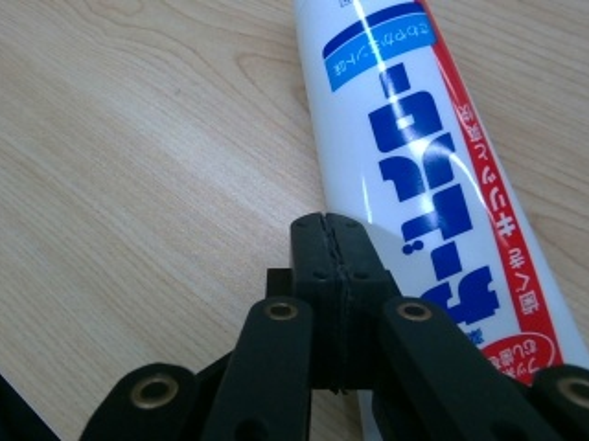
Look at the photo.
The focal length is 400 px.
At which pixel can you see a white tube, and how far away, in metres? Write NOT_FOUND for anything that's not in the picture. 415,173, 0.112 metres
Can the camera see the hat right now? No.
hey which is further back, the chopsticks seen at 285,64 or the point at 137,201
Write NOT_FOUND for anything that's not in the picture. NOT_FOUND
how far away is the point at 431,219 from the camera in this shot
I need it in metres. 0.109
